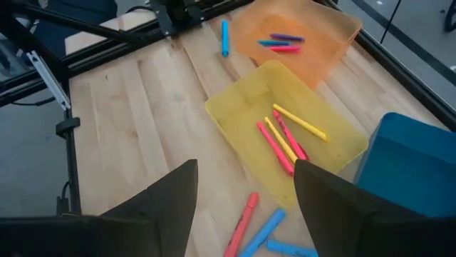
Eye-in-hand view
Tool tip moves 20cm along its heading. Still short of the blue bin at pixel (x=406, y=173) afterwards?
yes
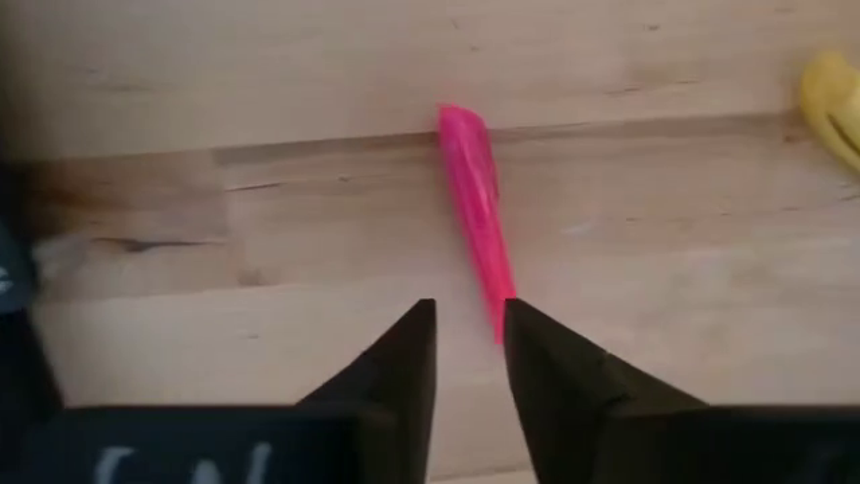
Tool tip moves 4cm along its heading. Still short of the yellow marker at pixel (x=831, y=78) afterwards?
yes
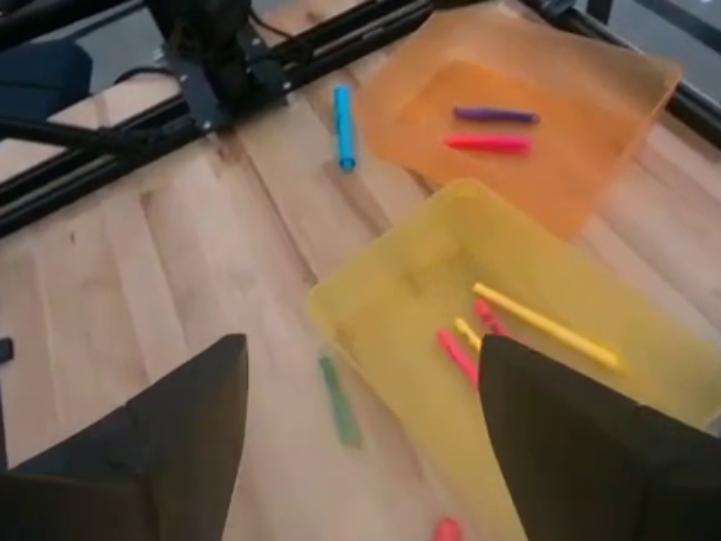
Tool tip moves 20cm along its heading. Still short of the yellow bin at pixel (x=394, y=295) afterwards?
yes
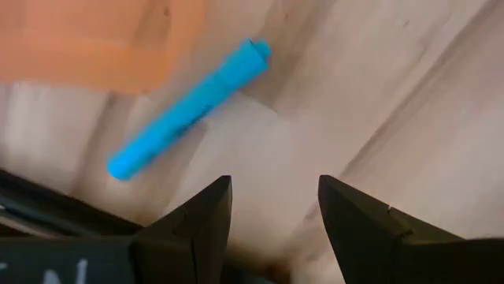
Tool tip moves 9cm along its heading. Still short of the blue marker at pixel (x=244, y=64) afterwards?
no
